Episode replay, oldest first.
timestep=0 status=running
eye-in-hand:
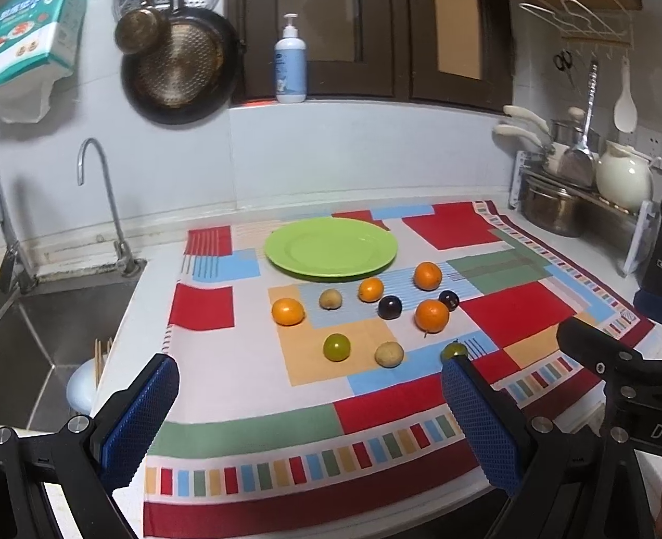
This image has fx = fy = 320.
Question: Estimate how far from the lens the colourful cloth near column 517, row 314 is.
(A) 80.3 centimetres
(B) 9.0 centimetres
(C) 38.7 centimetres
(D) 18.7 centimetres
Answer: (C)

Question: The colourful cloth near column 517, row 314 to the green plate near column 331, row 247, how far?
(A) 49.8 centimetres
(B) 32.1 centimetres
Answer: (B)

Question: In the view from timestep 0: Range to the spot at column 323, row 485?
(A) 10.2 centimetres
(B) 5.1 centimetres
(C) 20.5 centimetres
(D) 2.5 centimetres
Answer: (C)

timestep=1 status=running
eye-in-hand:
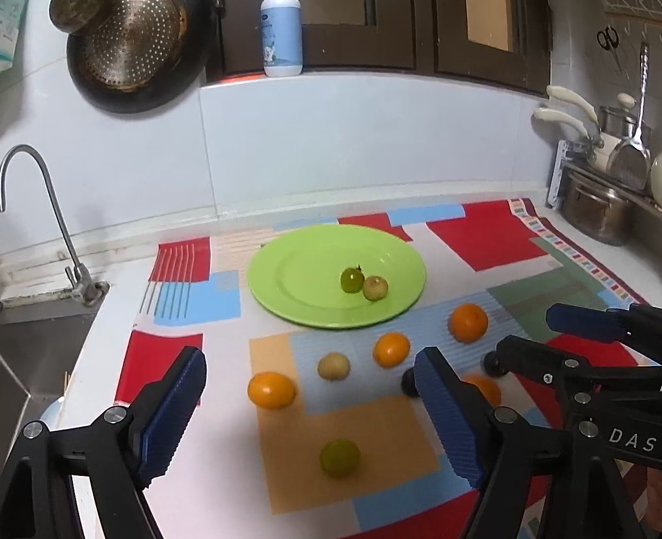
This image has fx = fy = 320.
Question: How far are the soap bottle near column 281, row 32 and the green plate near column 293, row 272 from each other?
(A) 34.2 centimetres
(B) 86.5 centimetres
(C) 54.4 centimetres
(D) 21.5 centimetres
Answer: (A)

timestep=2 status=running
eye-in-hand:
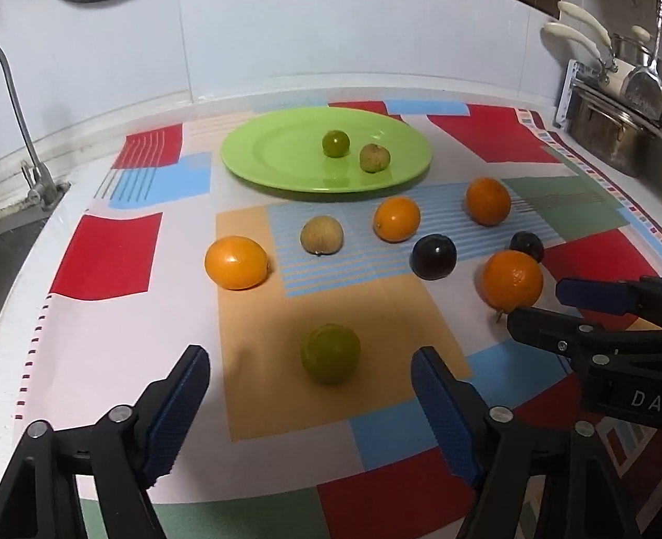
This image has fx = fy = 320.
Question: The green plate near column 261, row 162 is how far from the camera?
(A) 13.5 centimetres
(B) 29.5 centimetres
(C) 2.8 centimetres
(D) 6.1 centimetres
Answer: (B)

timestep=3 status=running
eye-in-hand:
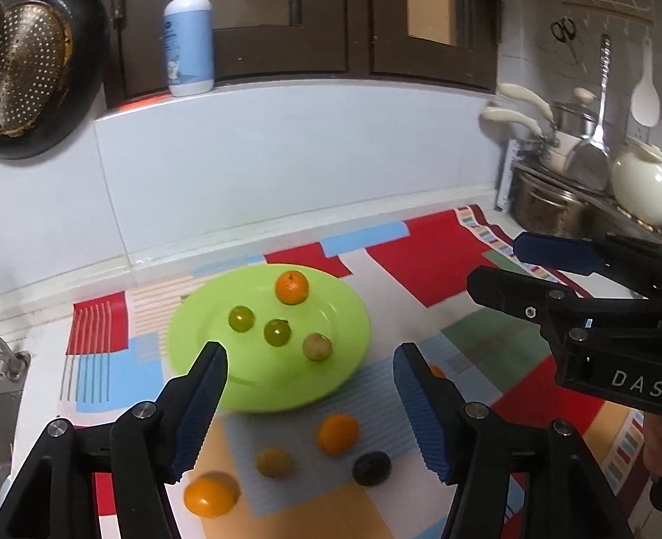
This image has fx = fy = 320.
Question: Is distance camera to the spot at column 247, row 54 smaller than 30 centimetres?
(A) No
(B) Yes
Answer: (A)

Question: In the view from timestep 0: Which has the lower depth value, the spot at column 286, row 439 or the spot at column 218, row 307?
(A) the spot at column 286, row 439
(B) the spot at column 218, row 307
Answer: (A)

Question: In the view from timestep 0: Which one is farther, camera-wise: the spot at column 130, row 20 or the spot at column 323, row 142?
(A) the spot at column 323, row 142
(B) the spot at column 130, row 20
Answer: (A)

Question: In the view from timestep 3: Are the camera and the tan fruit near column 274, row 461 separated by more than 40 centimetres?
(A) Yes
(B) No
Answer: (B)

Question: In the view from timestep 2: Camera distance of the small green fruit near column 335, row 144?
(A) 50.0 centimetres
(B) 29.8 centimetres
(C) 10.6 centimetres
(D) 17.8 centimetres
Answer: (B)

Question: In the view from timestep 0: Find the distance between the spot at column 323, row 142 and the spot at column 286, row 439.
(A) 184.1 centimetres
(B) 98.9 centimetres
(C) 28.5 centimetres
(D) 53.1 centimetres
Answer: (D)

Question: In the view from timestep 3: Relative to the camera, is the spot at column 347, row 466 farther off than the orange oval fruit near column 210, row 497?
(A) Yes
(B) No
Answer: (A)

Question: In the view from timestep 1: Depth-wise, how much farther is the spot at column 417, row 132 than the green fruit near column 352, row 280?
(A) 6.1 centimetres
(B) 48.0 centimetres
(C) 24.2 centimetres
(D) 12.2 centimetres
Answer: (D)

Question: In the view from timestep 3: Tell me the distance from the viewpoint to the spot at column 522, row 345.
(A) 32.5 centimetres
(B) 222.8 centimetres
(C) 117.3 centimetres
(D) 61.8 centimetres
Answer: (A)

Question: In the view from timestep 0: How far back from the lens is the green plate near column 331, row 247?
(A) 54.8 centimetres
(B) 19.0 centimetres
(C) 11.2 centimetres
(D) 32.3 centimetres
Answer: (A)

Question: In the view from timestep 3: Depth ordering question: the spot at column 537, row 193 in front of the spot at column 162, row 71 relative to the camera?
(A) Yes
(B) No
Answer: (B)

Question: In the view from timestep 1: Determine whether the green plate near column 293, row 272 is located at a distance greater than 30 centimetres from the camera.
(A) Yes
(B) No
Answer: (A)

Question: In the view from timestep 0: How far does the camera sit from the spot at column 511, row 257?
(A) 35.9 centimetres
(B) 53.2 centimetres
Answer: (B)

